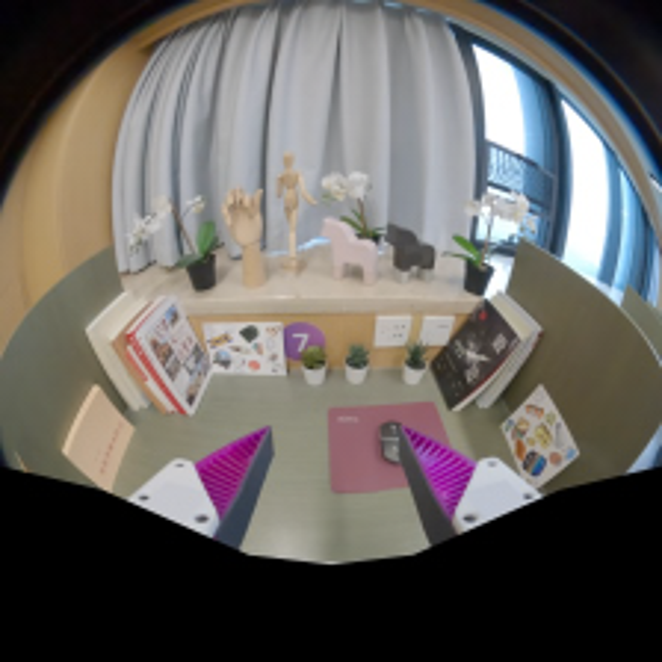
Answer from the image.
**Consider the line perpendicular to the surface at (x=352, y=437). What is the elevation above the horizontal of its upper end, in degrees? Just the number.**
90

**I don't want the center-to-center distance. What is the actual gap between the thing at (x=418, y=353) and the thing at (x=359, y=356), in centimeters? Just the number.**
8.6

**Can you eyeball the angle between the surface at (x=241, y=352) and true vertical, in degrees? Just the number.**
9

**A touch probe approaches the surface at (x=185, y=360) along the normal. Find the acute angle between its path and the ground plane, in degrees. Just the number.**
13

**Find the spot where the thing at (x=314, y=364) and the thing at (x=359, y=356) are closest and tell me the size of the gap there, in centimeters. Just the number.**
4.5

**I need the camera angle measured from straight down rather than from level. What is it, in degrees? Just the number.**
56

